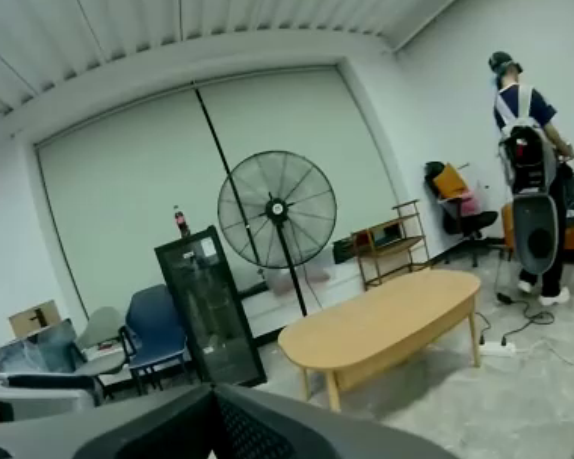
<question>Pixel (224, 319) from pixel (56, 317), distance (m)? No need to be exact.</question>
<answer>Roughly 1.5 m</answer>
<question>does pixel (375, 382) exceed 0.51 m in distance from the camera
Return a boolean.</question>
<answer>True</answer>
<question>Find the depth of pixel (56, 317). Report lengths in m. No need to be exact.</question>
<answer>Roughly 1.2 m</answer>
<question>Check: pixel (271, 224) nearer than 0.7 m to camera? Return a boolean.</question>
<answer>False</answer>
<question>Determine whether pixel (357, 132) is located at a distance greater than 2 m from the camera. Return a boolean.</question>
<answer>True</answer>
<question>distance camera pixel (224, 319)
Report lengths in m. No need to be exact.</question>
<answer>Roughly 1.2 m</answer>
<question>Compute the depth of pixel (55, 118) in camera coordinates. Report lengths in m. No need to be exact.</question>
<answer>Roughly 1.3 m</answer>
